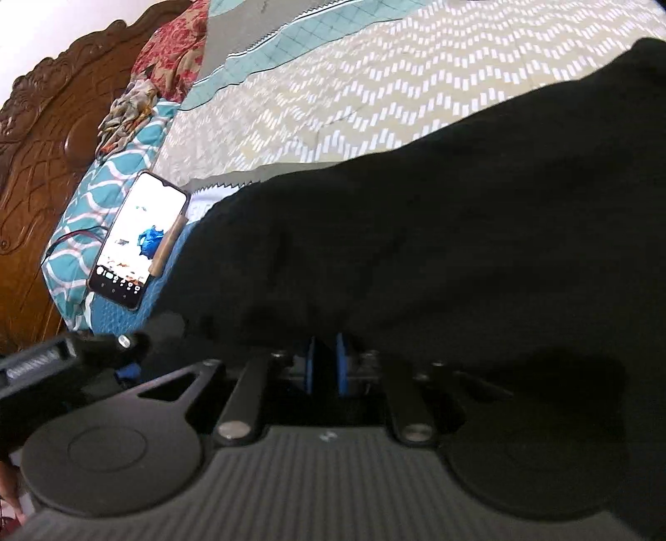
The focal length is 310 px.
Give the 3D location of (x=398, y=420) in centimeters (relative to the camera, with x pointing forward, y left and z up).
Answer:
(6.2, -1.5, -3.3)

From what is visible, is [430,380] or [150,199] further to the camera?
[150,199]

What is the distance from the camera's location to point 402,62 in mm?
205

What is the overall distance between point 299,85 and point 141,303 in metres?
0.294

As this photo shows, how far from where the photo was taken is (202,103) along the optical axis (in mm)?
553

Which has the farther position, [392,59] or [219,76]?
[219,76]

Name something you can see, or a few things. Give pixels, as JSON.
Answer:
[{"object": "pants", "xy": [458, 249]}]

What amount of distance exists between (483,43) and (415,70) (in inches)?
2.38

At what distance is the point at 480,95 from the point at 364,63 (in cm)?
13.4

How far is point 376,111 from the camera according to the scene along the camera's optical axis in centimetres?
19.3

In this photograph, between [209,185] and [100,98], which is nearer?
[209,185]

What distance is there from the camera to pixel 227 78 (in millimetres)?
502

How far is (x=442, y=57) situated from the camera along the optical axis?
0.598 feet

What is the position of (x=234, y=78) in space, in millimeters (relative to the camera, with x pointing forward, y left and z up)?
(490, 182, 367)

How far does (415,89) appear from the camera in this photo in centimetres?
18.3

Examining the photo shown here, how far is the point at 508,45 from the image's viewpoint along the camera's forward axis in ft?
0.489

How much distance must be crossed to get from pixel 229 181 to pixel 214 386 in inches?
8.79

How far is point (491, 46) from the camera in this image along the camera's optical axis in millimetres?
158
